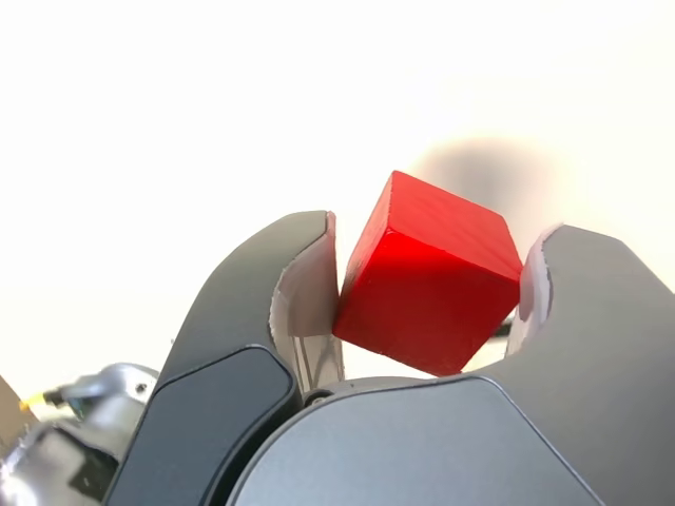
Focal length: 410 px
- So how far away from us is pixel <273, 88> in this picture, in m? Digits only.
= 0.261
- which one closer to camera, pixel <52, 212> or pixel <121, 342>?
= pixel <52, 212>
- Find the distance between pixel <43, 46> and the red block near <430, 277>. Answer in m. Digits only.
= 0.310
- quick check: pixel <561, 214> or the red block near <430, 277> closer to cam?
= red block near <430, 277>
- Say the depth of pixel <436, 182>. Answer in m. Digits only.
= 0.273
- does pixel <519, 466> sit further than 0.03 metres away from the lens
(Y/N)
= Y.
